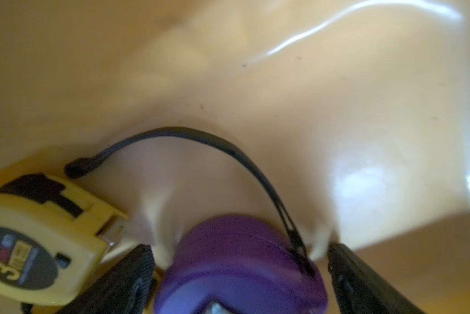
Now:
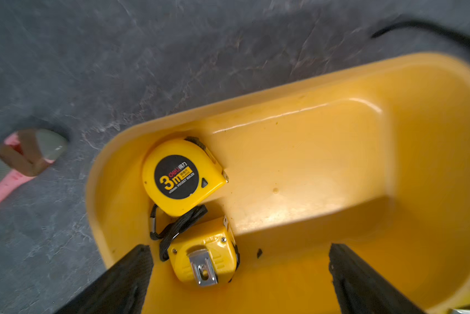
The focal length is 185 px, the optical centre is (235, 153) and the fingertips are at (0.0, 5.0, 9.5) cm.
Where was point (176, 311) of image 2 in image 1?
out of view
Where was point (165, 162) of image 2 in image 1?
out of view
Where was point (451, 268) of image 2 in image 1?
out of view
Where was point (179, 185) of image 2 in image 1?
[28, 271]
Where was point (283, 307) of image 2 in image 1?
out of view
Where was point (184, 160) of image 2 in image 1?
[4, 232]
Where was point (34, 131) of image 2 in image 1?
out of view
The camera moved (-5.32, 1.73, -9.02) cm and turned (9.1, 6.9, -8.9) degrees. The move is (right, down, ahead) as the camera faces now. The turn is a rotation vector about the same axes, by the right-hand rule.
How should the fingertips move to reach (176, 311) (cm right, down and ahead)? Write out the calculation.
Same point in image 1: out of view, so can't triangulate
Depth by eye ≈ 14.7 cm
Right of the camera ≈ -4.7 cm
Down from the camera ≈ 11.8 cm
From the fingertips = (right, down, depth) − fingertips = (-4.7, 11.8, 14.7) − (0.0, 5.0, 9.5) = (-4.7, 6.8, 5.2) cm
Is that point where the fingertips would close? no
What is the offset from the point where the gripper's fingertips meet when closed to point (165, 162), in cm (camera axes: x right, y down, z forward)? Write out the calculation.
Same point in image 1: out of view, so can't triangulate
Depth by eye ≈ 14.3 cm
Right of the camera = (x − centre x) × depth ÷ focal length = (165 − 235) × 14.3 ÷ 185 = -5.4 cm
Down from the camera = (y − centre y) × depth ÷ focal length = (162 − 153) × 14.3 ÷ 185 = 0.7 cm
From the fingertips = (right, down, depth) − fingertips = (-5.4, 0.7, 14.3) − (0.0, 5.0, 9.5) = (-5.4, -4.3, 4.8) cm
Is that point where the fingertips would close? no
